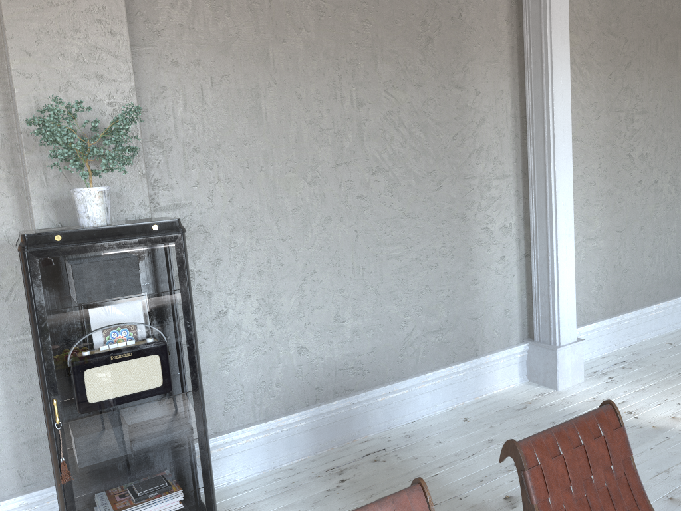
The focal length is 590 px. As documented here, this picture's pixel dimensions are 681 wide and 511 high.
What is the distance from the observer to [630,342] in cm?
494

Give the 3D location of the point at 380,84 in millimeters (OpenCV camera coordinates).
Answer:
(83, -1004, 3468)

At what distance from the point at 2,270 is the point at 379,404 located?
2.15 m

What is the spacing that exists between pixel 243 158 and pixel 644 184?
349 centimetres

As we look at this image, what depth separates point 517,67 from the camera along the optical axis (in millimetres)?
4037

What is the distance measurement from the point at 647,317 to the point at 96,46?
459cm

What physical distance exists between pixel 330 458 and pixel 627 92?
360 cm

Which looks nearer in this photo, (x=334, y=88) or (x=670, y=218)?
(x=334, y=88)

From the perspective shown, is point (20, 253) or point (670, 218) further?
point (670, 218)

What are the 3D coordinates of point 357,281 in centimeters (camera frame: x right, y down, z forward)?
(-5, 15, 349)

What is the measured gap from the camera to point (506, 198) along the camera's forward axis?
4.08 m

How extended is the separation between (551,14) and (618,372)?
2.56 meters

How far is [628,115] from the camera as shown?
4.72 m

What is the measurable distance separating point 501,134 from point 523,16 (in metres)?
0.78

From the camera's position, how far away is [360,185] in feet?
11.3

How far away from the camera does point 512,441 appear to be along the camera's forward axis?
187cm

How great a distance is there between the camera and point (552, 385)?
13.5 feet

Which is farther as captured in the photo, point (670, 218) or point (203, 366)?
point (670, 218)

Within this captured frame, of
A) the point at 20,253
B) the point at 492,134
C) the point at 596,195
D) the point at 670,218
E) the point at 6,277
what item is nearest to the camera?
the point at 20,253

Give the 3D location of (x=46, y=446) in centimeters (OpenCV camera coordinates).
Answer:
(-146, 87, 268)

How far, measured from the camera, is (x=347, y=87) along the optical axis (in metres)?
3.35

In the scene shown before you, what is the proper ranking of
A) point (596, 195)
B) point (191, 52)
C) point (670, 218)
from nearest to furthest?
point (191, 52)
point (596, 195)
point (670, 218)

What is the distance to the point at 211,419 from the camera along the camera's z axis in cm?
308
